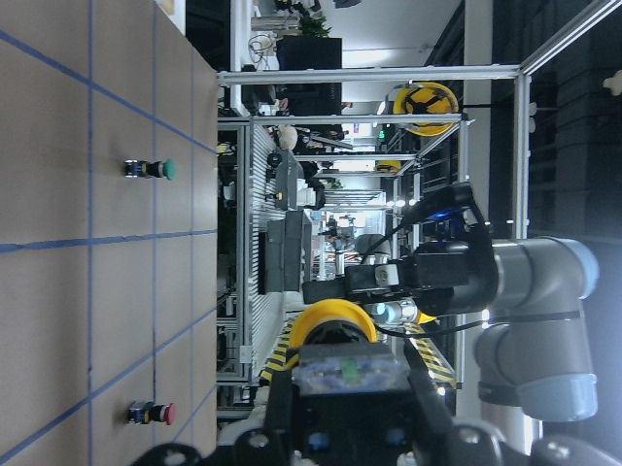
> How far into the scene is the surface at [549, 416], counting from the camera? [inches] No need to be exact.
Around 19 inches.
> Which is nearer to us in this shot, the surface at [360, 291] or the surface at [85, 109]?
The surface at [360, 291], by the look of it.
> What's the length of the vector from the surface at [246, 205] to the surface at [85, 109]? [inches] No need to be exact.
Straight line: 49 inches.
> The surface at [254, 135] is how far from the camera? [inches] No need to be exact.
It's roughly 77 inches from the lens.
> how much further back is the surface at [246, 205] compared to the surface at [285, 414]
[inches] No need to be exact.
71 inches.
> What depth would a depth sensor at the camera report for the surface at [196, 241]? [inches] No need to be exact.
Close to 47 inches.
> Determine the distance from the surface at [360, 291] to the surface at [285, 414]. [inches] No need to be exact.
Close to 10 inches.
